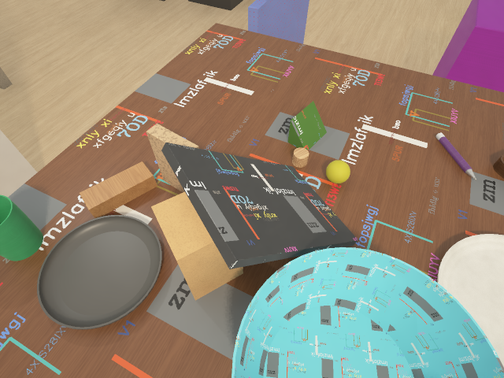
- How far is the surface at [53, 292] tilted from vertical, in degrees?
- 67°
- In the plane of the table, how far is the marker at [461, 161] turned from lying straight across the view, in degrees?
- 79°
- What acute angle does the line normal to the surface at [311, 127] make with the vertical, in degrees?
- 52°
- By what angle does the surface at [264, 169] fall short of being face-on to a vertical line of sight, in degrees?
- 38°
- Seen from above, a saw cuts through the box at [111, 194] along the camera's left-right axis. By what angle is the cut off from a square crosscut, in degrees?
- 51°
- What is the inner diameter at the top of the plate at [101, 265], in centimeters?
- 15.8 centimetres
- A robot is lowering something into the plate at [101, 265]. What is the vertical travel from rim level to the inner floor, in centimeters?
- 1.5 centimetres
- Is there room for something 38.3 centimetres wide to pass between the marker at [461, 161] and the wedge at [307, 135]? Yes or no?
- No
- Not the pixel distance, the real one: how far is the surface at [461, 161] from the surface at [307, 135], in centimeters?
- 27.6 centimetres
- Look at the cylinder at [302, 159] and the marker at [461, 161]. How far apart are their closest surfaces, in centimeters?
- 26.4 centimetres
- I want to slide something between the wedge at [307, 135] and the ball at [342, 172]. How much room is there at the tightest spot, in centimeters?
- 6.1 centimetres
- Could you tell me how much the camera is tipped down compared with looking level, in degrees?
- 53°
